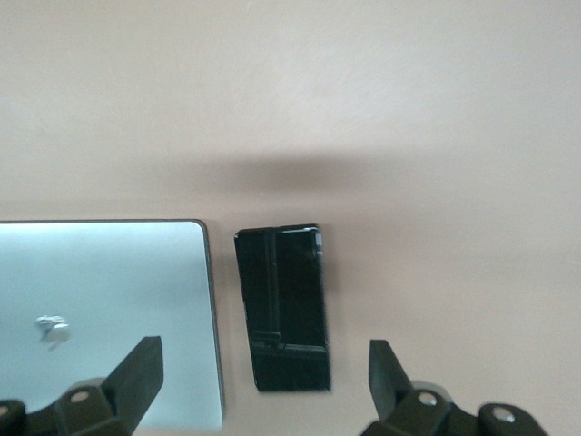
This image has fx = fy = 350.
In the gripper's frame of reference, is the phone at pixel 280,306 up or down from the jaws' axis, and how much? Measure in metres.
down 0.032

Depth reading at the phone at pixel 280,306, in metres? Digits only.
0.304

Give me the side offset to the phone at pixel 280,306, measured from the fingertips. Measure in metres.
right 0.002

